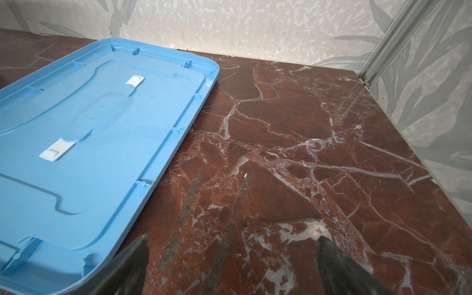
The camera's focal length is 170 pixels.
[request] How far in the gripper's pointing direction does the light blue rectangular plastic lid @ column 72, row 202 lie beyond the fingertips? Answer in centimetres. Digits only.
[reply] 5.7
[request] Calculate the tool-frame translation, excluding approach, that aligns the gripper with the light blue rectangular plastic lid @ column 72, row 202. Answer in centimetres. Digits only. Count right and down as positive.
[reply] (-14.4, 2.4)
